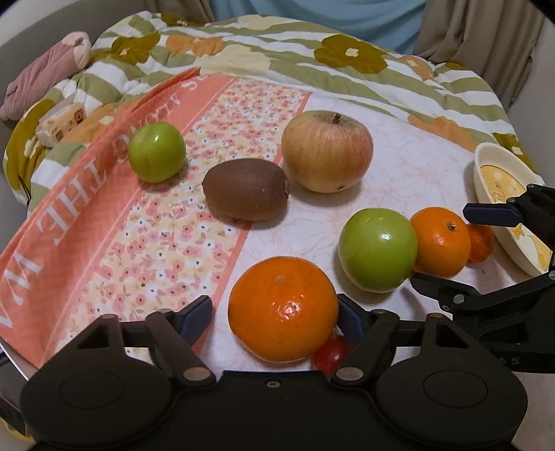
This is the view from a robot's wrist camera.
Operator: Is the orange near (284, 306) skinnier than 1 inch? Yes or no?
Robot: No.
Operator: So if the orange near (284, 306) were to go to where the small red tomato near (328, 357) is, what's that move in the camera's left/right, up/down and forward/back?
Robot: Right 1.0 inches / down 1.3 inches / forward 0.3 inches.
